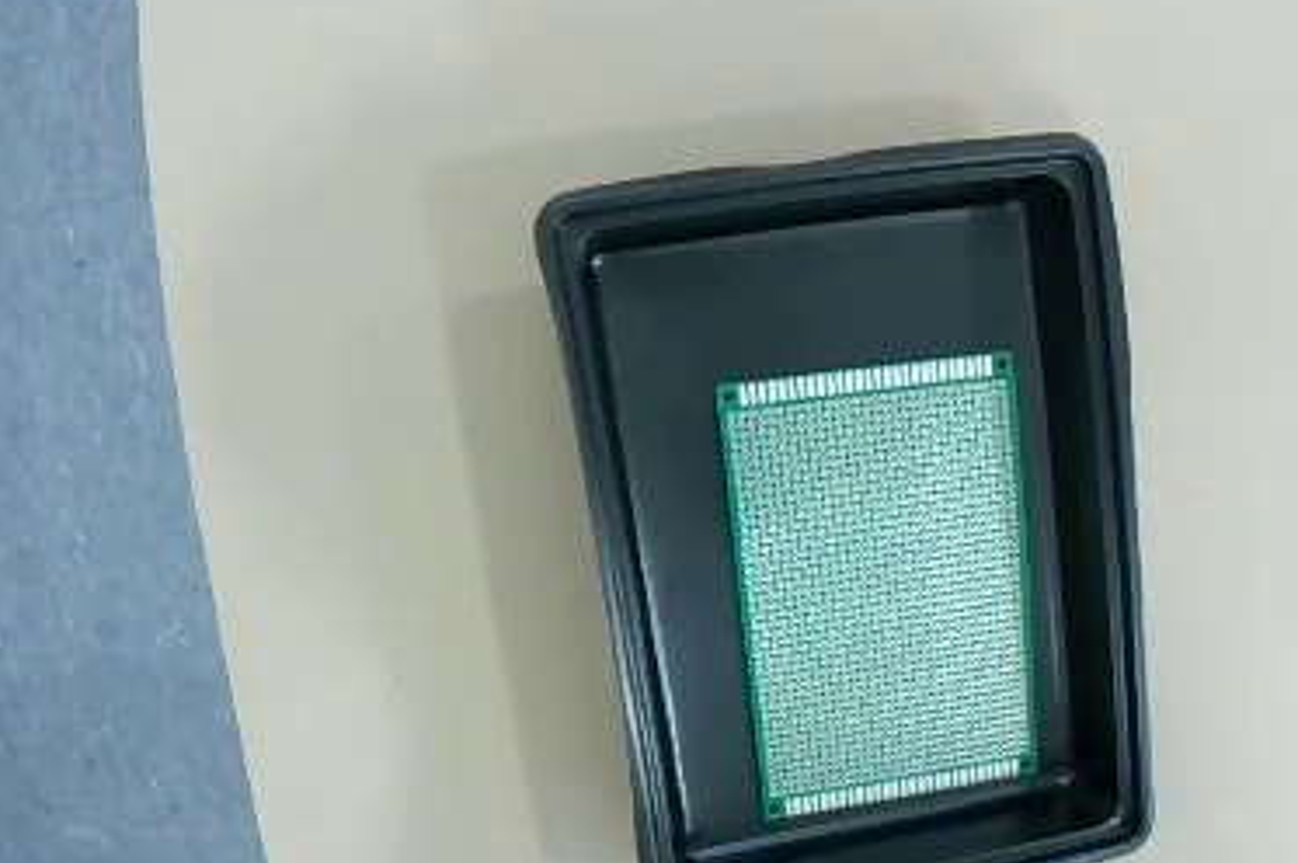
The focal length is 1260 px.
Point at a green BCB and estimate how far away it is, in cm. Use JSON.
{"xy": [882, 589], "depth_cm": 32.7}
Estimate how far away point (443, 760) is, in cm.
32.8
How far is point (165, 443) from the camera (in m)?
1.142
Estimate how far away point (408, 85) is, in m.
0.288
